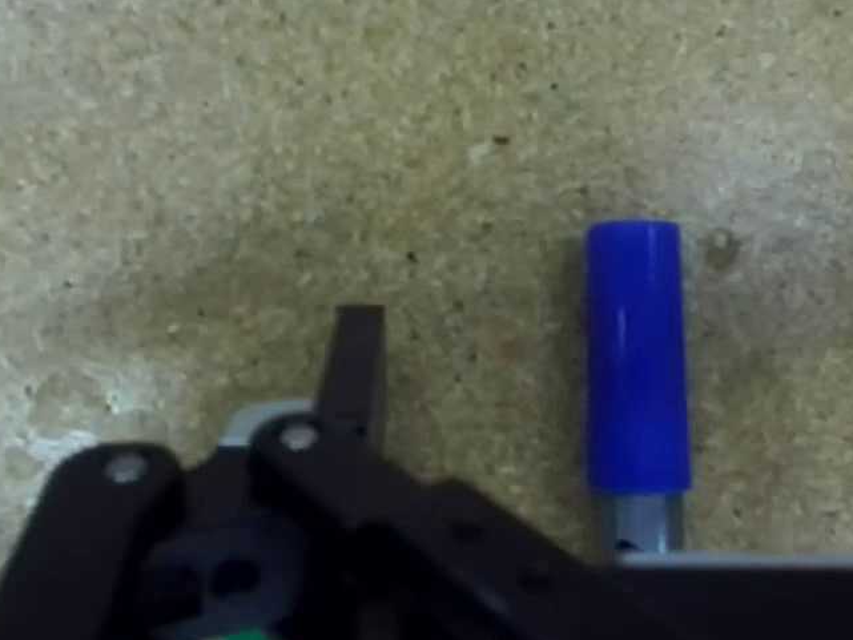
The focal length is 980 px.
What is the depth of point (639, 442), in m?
0.167
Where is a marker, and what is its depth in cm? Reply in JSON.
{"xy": [636, 358], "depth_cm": 16.9}
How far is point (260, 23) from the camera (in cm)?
17.5
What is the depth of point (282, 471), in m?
0.108
